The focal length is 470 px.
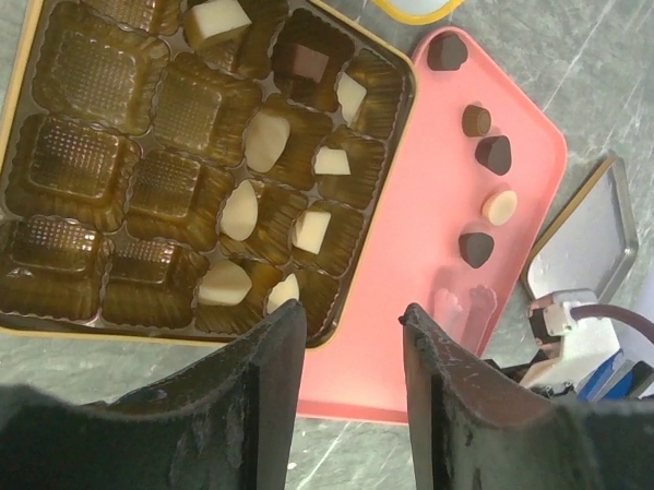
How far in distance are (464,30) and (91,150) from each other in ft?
0.891

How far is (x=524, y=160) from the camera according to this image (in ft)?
1.392

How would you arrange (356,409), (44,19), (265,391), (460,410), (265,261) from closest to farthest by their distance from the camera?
(460,410)
(265,391)
(44,19)
(265,261)
(356,409)

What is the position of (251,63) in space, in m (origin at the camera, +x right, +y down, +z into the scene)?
(-0.037, -0.091, 0.242)

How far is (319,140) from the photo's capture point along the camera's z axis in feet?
0.856

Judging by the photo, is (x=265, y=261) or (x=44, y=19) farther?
(x=265, y=261)

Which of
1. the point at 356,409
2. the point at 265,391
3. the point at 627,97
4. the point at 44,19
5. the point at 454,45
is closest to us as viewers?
the point at 265,391

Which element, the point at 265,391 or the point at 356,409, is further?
the point at 356,409

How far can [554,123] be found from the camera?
43.9cm

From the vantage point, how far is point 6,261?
22.9 centimetres

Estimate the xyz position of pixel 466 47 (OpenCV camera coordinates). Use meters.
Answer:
(0.101, -0.142, 0.333)

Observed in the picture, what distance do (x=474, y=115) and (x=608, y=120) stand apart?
0.756 ft

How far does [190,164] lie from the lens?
0.865 ft

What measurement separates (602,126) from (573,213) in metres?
0.098

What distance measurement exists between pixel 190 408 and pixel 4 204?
165 mm

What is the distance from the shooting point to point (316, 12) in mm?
233

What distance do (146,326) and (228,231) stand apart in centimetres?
6.4

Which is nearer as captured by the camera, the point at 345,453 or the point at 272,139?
the point at 272,139

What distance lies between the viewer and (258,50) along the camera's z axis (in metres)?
0.239

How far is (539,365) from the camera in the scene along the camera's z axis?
0.294m

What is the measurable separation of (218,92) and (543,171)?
0.325 metres

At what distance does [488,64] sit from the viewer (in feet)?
1.178

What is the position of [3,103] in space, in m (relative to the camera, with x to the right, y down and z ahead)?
(-0.145, -0.064, 0.227)
